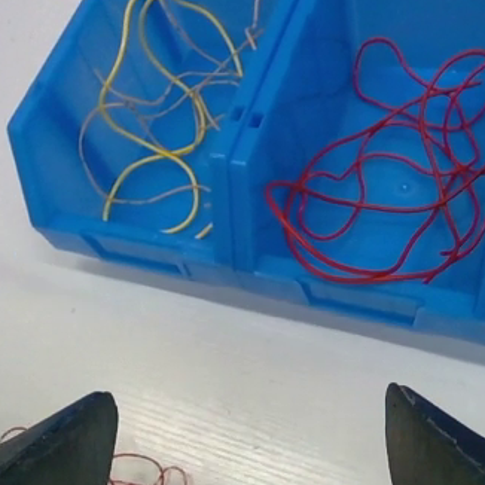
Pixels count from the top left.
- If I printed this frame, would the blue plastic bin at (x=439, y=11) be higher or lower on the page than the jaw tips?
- higher
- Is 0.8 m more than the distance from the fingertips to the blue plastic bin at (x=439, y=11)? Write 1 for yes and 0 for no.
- 1
